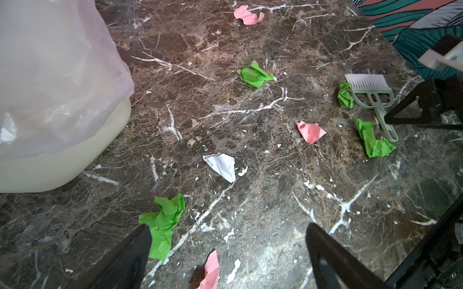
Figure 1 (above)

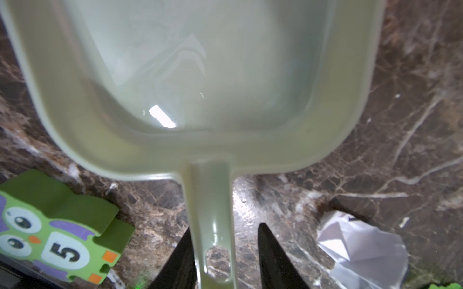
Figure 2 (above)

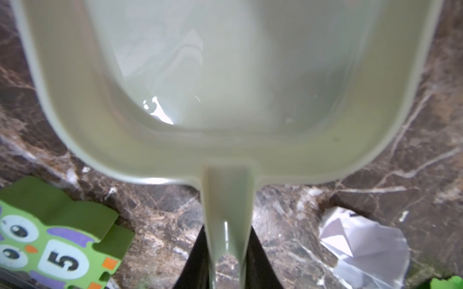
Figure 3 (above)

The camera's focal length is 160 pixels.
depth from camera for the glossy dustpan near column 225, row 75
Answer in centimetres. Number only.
7.8

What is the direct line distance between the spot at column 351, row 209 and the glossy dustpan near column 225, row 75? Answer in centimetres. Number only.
11.7

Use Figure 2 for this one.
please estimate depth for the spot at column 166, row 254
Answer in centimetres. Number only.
12.4

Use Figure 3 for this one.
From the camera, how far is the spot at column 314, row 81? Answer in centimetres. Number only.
8.0

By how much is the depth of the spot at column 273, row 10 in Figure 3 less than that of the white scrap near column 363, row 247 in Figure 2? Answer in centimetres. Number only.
3.5

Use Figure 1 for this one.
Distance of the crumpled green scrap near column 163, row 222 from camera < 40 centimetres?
Yes

